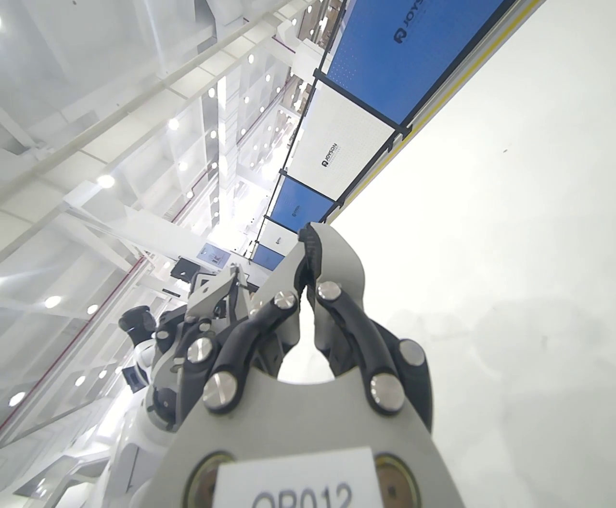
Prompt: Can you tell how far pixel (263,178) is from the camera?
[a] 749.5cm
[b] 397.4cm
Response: a

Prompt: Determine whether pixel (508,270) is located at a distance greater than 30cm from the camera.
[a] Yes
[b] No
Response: b

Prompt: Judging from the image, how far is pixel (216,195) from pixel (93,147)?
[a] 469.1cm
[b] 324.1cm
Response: b

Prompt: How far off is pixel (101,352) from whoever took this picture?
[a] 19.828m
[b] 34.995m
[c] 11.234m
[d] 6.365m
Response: d

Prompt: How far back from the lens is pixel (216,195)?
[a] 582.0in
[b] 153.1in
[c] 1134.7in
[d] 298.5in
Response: d

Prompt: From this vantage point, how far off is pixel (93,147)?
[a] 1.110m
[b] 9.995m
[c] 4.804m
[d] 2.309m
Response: c

